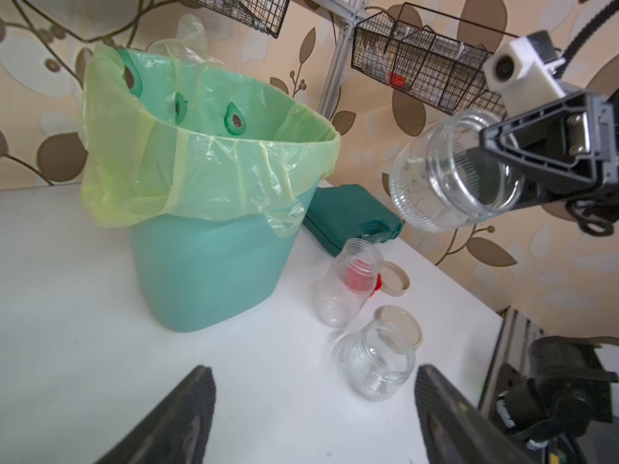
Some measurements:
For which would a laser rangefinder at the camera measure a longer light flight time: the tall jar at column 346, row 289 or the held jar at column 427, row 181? the tall jar
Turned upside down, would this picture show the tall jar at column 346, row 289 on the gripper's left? yes
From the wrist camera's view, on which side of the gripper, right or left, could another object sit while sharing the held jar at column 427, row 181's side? right
